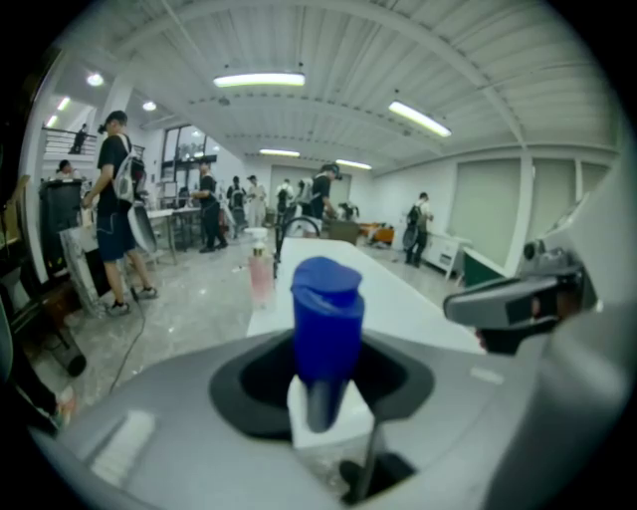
Query: Looking at this photo, what's the depth of pixel (x=235, y=328)?
Options: 1.79 m | 0.30 m | 0.99 m | 0.55 m
Result: 0.99 m
Query: depth of pixel (x=433, y=258)
Options: 4.89 m | 8.43 m | 1.64 m | 2.83 m
Result: 2.83 m
Query: I wonder if pixel (x=365, y=125) is further away from the camera than pixel (x=393, y=321).
Options: No | Yes
Result: Yes
Query: Estimate the true distance between pixel (x=285, y=117) and pixel (x=235, y=328).
Options: 12.21 m | 3.88 m | 6.89 m
Result: 3.88 m
Query: how much further back is pixel (x=359, y=155) compared to pixel (x=285, y=117)
Options: 0.17 m | 1.55 m | 0.36 m | 0.75 m
Result: 1.55 m
Query: the depth at pixel (x=347, y=300)?
Options: 0.22 m | 0.13 m | 0.07 m
Result: 0.07 m
Query: For the log: distance between pixel (x=433, y=258) and pixel (x=347, y=300)?
Options: 6.14 m | 1.36 m | 3.71 m | 2.25 m
Result: 3.71 m
